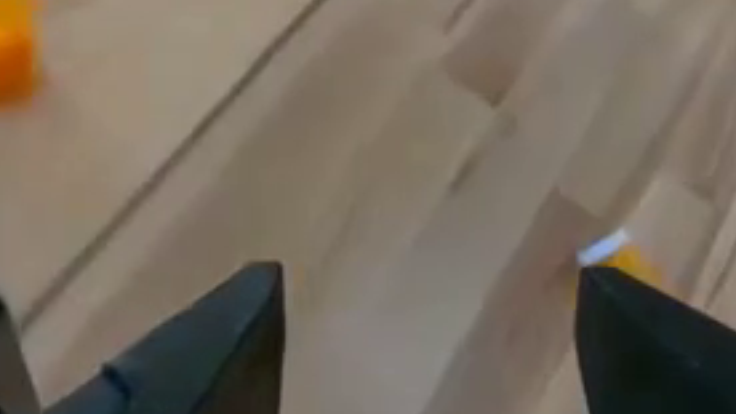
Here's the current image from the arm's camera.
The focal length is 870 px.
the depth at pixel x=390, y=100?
43.1 cm.

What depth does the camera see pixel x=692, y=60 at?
49.4 cm.

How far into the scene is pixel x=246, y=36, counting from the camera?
24.9 cm.

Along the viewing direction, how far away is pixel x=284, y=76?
42.0 cm.

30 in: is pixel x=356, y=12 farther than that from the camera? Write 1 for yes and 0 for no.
0

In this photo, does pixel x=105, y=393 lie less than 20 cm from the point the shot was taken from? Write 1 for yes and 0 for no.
1

